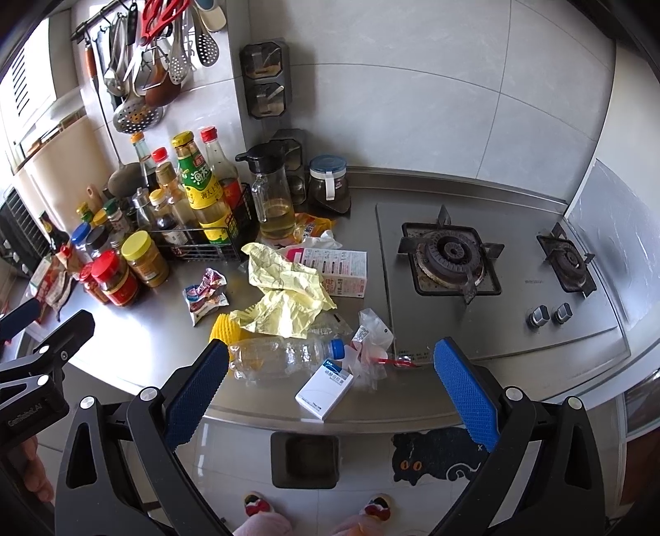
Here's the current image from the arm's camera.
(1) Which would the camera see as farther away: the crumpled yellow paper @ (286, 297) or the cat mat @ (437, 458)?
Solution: cat mat
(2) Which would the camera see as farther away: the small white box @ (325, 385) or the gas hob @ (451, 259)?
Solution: gas hob
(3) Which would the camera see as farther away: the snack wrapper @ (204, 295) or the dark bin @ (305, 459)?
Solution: dark bin
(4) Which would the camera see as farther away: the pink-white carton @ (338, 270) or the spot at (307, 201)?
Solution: spot at (307, 201)
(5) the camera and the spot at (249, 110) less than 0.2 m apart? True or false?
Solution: False.
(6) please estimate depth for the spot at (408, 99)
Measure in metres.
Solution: 0.475
